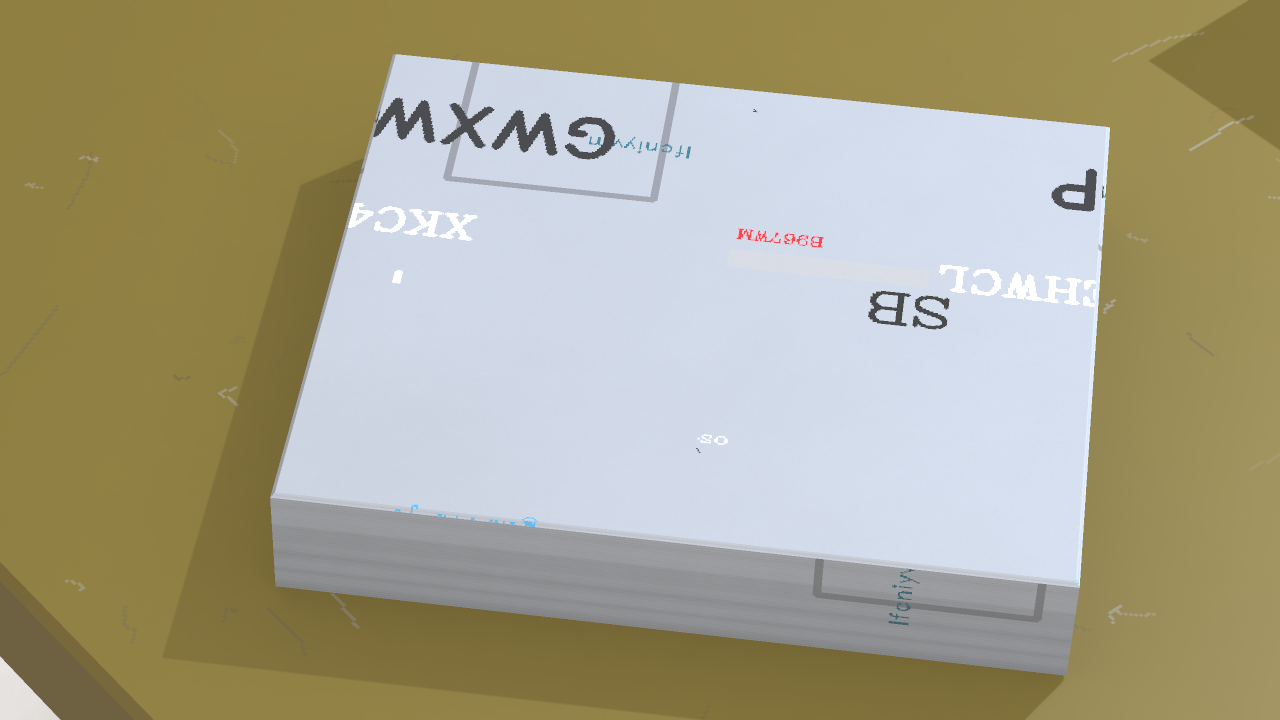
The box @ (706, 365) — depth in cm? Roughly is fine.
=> Around 77 centimeters.
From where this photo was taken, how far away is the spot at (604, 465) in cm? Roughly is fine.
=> Around 75 centimeters.
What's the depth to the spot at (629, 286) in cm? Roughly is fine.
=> Around 79 centimeters.
